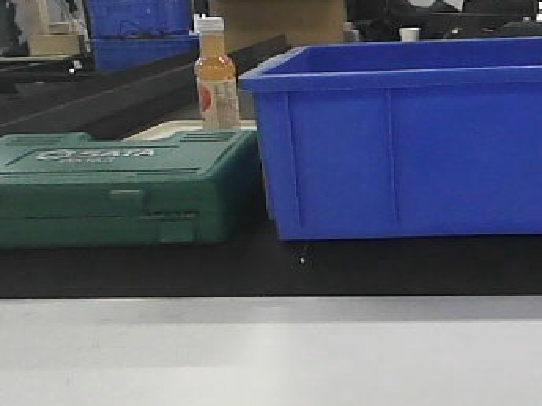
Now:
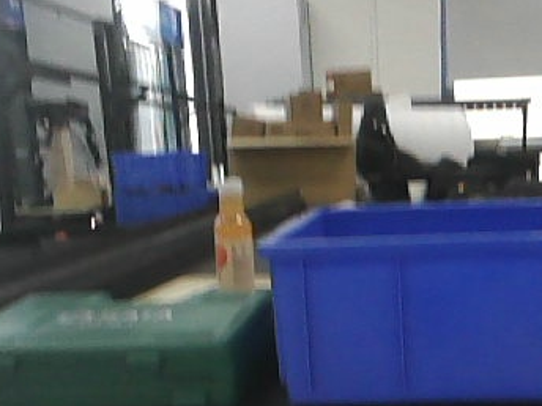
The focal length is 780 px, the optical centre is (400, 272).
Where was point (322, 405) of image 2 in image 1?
[312, 240]
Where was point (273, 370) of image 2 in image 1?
[261, 208]
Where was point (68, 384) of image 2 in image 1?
[52, 219]
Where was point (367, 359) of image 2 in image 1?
[357, 193]
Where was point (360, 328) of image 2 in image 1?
[348, 160]
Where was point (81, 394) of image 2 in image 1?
[65, 229]
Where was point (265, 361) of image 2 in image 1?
[253, 199]
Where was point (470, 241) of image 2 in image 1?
[463, 66]
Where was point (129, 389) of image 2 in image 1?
[115, 224]
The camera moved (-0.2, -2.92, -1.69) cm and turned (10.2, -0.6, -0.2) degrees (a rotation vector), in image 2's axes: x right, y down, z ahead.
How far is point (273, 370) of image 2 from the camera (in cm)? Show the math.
Match in image 1: (261, 208)
Lens distortion: small
Without the rotation = (261, 208) rotated by (-10.2, 0.6, 0.2) degrees = (269, 347)
Shift in y = 347 - 370 = -23 px
Pixels from centre = 347 - 272 = 75 px
Depth = (focal length * move down - pixels from centre * move ahead) / shift = (780 * (-2.92) - 75 * (-1.69)) / (-23) = (-2277.6 - (-126.75)) / (-23) = -2150.85 / (-23) = 93.5 cm
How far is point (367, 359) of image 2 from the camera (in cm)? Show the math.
Match in image 1: (357, 193)
Lens distortion: small
Without the rotation = (357, 193) rotated by (-10.2, 0.6, 0.2) degrees = (365, 332)
Shift in y = 332 - 359 = -27 px
Pixels from centre = 332 - 272 = 60 px
Depth = (focal length * move down - pixels from centre * move ahead) / shift = (780 * (-2.92) - 60 * (-1.69)) / (-27) = (-2277.6 - (-101.4)) / (-27) = -2176.2 / (-27) = 80.6 cm
